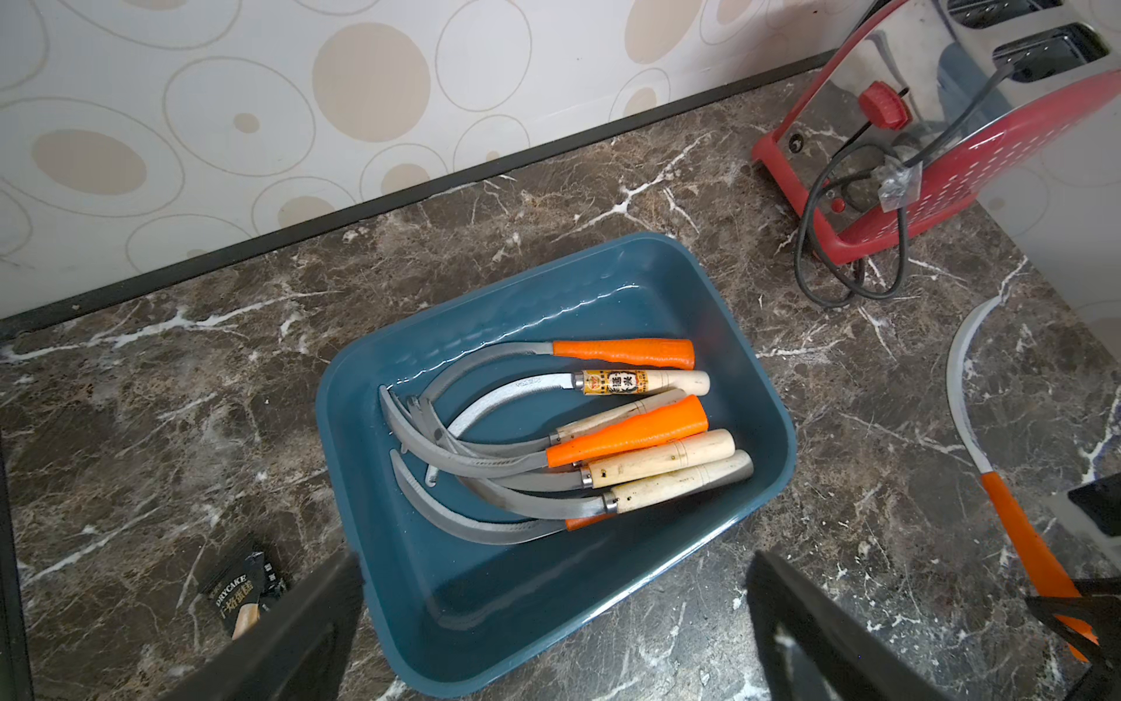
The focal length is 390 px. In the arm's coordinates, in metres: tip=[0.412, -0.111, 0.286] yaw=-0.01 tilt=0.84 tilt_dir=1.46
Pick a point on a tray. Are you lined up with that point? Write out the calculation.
Tray: at (469, 607)
Going straight down, the gripper lands at: (522, 528)
Gap right in the image ≈ -0.041 m
Gap up in the image ≈ -0.055 m
Image right, in the arm's axes = (cos(yaw), sin(yaw)) = (cos(-0.01), sin(-0.01)) = (1.000, -0.010)
Image up, in the arm's axes = (-sin(yaw), cos(yaw)) = (0.010, 1.000)
Move = gap right * image right + gap up * image up = -0.041 * (1.000, -0.010) + (-0.055) * (0.010, 1.000) = (-0.042, -0.055) m
New position = tip + move = (0.412, -0.111) + (-0.042, -0.055) = (0.370, -0.166) m
Length of the move = sqrt((-0.042)^2 + (-0.055)^2) = 0.069 m
Lined up (within 0.02 m)? 0.069 >= 0.02, so no
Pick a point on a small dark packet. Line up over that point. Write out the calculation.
Small dark packet: at (247, 582)
Going straight down, the gripper lands at: (522, 528)
Gap right in the image ≈ -0.206 m
Gap up in the image ≈ -0.034 m
Image right, in the arm's axes = (cos(yaw), sin(yaw)) = (cos(-0.01), sin(-0.01)) = (1.000, -0.010)
Image up, in the arm's axes = (-sin(yaw), cos(yaw)) = (0.010, 1.000)
Move = gap right * image right + gap up * image up = -0.206 * (1.000, -0.010) + (-0.034) * (0.010, 1.000) = (-0.206, -0.032) m
New position = tip + move = (0.412, -0.111) + (-0.206, -0.032) = (0.206, -0.143) m
Length of the move = sqrt((-0.206)^2 + (-0.032)^2) = 0.208 m
Already lined up (within 0.02 m)? 0.208 >= 0.02, so no
